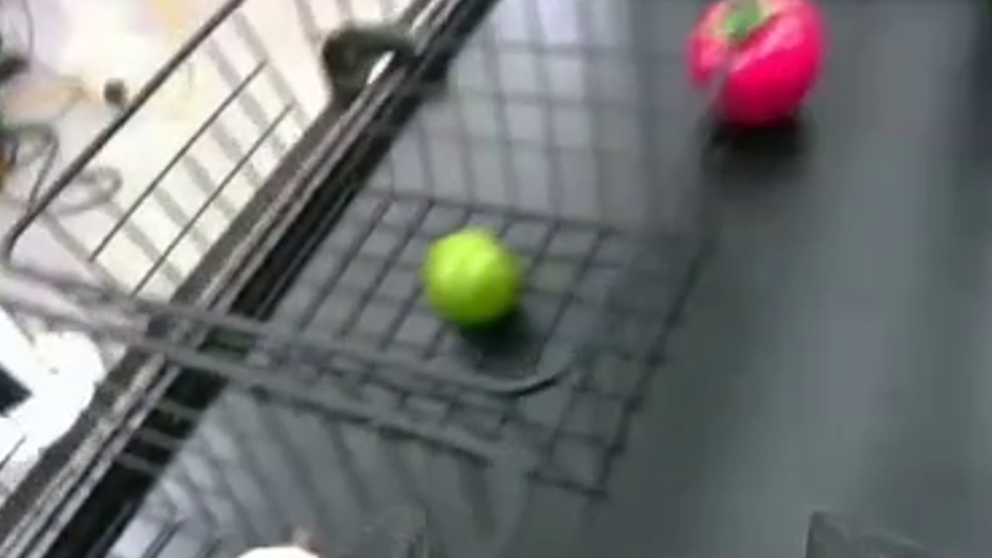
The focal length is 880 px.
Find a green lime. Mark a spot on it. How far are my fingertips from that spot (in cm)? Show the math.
Where the fingertips would meet: at (622, 546), depth ≈ 11.0 cm
Green lime: at (470, 276), depth ≈ 42.1 cm
Forward = object depth - fingertip depth = 42.1 - 11.0 = 31.1 cm
Right of the fingertips ≈ -4.4 cm
Down from the fingertips ≈ -7.6 cm
Straight-line distance = √(forward² + right² + down²) = √(31.1² + (-4.4)² + (-7.6)²) = 32.3 cm
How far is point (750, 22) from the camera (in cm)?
45.0
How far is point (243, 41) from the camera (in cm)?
253.9
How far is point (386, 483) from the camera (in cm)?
41.3
